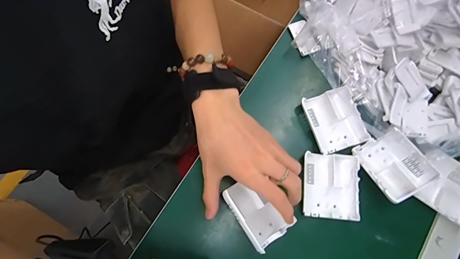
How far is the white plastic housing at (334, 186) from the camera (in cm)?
35.2
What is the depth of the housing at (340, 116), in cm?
37.3
